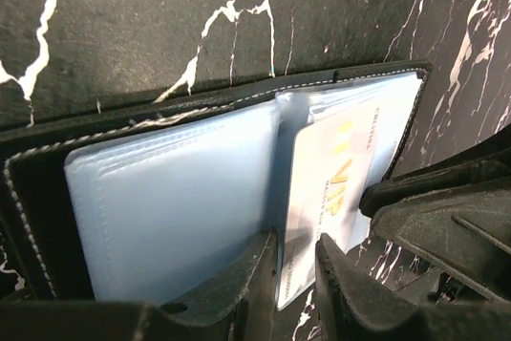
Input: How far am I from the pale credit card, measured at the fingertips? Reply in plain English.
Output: I estimate 4.0 centimetres.
